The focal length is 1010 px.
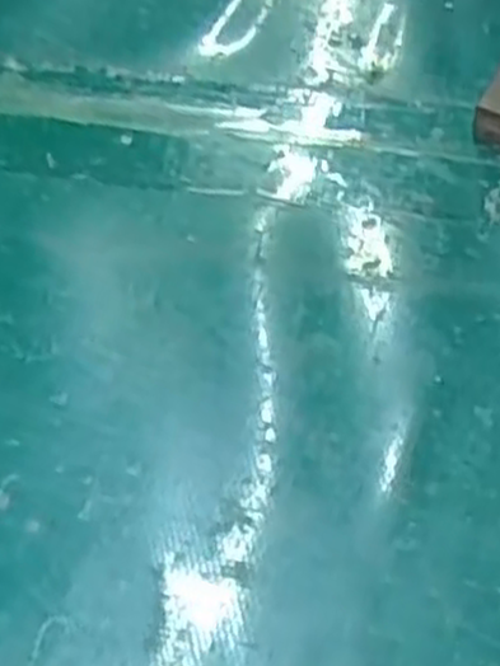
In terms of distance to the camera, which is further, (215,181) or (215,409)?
(215,181)

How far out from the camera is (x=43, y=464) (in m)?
0.289

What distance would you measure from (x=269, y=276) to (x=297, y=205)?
3.0 cm

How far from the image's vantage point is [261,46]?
36.7 centimetres

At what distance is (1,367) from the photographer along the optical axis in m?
0.306

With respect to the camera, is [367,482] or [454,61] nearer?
[367,482]

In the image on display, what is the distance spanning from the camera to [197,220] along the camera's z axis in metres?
0.326

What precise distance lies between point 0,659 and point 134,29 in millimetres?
227

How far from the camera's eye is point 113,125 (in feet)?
1.160

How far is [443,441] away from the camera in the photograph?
0.916 feet

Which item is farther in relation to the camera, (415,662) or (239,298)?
(239,298)

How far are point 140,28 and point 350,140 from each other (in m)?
0.095

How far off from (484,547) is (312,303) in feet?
0.297

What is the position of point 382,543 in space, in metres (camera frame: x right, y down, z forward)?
(0.035, 0.056, 0.264)

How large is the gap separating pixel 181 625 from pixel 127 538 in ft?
0.094

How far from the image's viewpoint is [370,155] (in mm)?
335

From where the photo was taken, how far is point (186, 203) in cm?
33.1

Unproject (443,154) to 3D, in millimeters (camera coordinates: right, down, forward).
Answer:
(64, -59, 332)

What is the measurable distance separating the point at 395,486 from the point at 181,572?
0.202 ft

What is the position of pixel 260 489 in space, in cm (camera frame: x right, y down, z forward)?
(0.3, 4.3, 27.7)

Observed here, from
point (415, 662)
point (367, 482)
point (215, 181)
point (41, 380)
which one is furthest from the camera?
point (215, 181)

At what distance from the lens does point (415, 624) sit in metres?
0.252

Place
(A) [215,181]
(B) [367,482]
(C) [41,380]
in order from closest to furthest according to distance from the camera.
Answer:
1. (B) [367,482]
2. (C) [41,380]
3. (A) [215,181]
